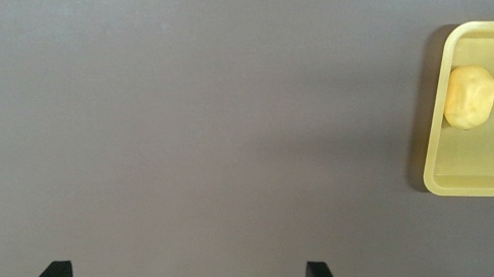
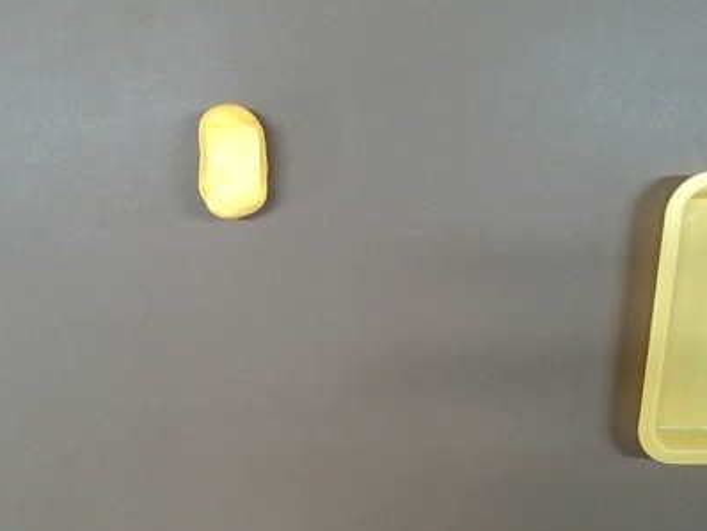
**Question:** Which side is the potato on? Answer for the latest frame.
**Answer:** left

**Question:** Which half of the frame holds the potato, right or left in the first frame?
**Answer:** right

